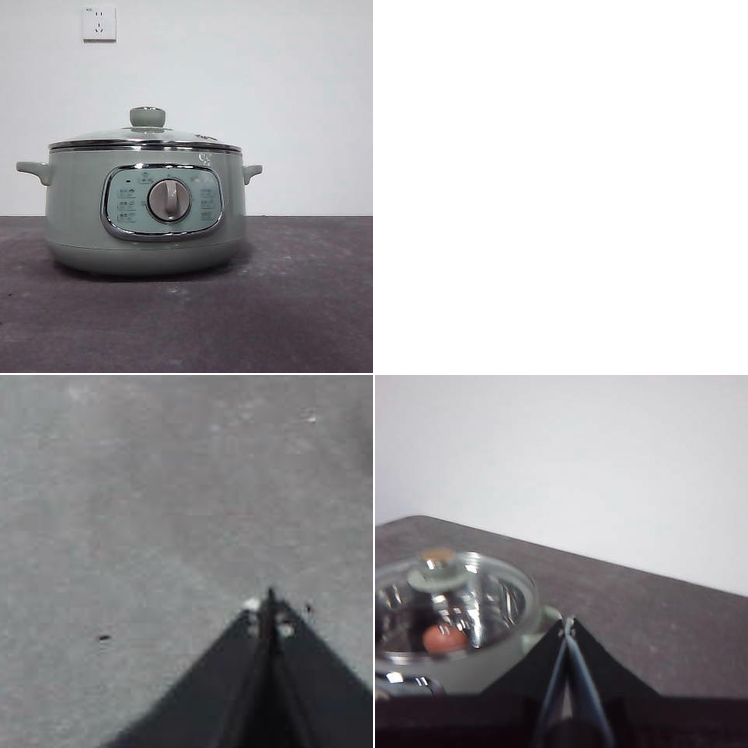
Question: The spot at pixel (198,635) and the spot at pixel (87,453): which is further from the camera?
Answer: The spot at pixel (87,453) is the farther one.

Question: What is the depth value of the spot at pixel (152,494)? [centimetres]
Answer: Roughly 38.1 centimeters.

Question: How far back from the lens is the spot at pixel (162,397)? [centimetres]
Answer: It's about 45.2 centimeters away.

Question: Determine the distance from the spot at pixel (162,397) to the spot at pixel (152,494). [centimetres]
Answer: Just about 9.1 centimeters.

